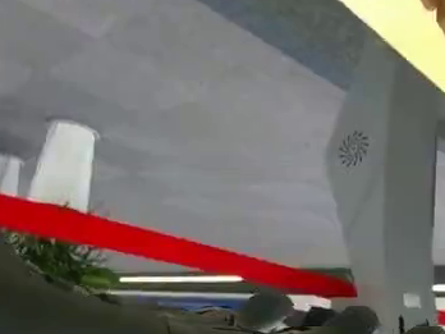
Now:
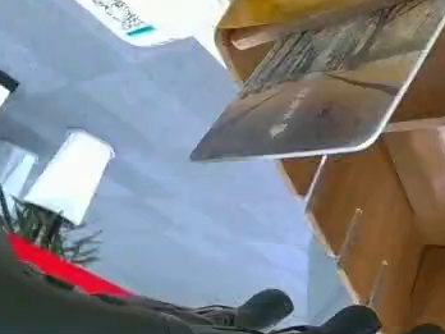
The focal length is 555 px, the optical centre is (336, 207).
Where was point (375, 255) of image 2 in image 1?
out of view
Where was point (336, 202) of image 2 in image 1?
out of view
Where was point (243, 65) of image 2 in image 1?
out of view
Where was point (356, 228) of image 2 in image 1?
out of view
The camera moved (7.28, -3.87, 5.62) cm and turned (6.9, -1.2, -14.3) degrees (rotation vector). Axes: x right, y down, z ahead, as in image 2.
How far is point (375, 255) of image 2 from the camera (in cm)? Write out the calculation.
Match in image 1: out of view, so can't triangulate
Estimated depth ≈ 21.0 cm
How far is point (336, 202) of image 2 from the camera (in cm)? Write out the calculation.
Match in image 1: out of view, so can't triangulate
Estimated depth ≈ 19.4 cm
